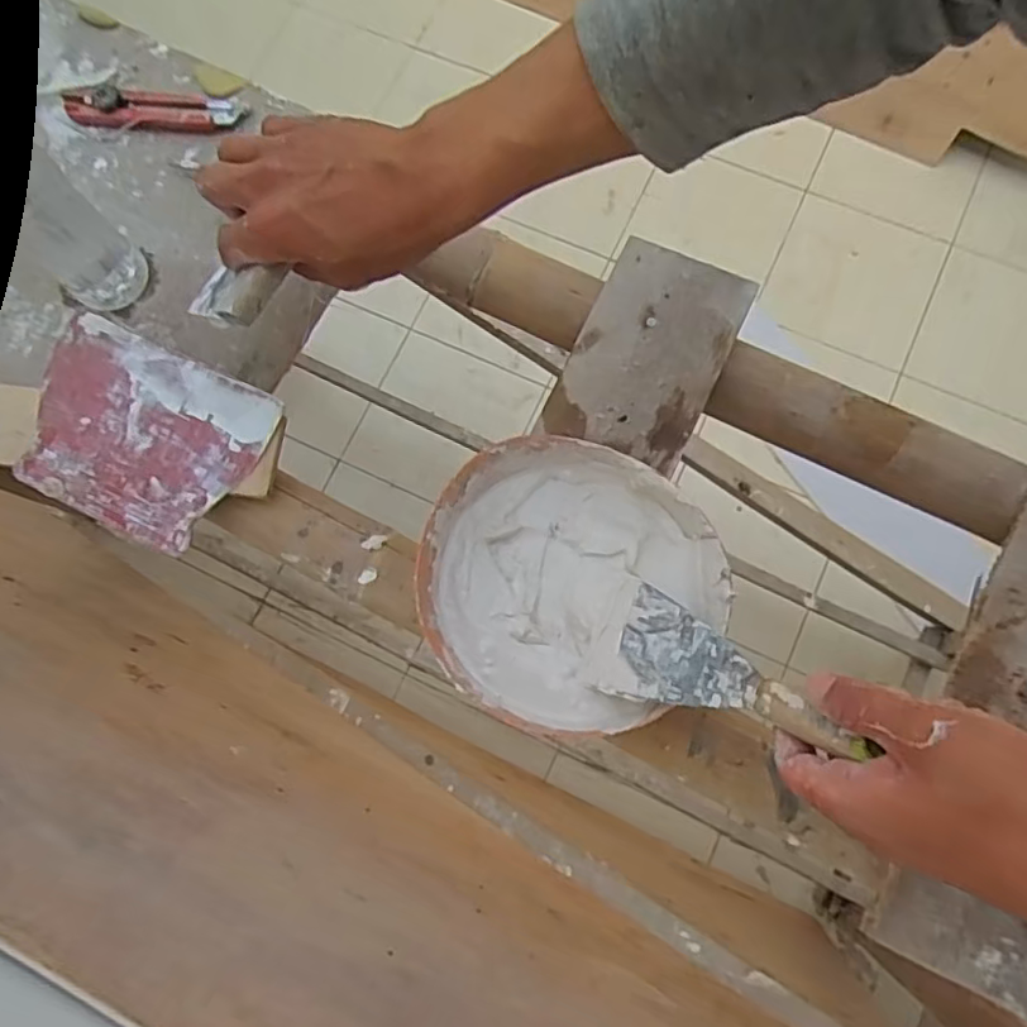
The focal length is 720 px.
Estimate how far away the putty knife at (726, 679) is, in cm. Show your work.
Edges: (637, 587), (878, 757)
Real size parallel to the image plane ≈ 15.2 cm
Apparent size = sqrt((878 - 637)^2 + (757 - 587)^2) = 295 px
Distance from the camera = focal length * real size / apparent size = 720 * 15.2 / 295 = 37.1 cm
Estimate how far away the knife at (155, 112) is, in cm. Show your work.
Edges: (62, 102), (246, 117)
Real size parallel to the image plane ≈ 14.5 cm
Apparent size = sqrt((246 - 62)^2 + (117 - 102)^2) = 185 px
Distance from the camera = focal length * real size / apparent size = 720 * 14.5 / 185 = 56.4 cm
